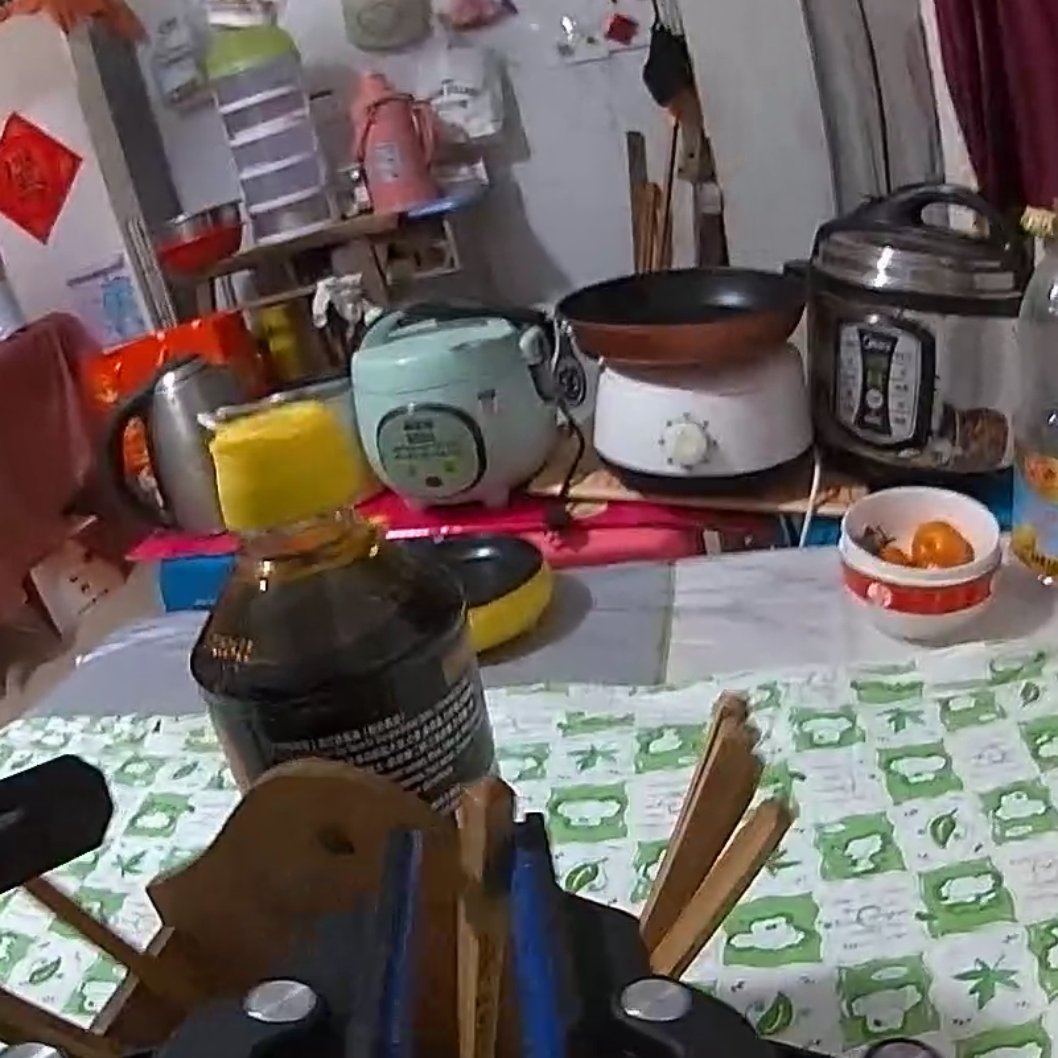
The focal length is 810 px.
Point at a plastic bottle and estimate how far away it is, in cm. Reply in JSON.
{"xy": [330, 647], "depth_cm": 18.6}
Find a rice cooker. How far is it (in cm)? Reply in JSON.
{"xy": [918, 301], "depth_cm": 59.7}
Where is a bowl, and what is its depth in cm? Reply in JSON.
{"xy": [925, 606], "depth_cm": 46.6}
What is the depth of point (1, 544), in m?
1.673
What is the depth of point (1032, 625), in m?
0.452
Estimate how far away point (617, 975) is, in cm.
8.8
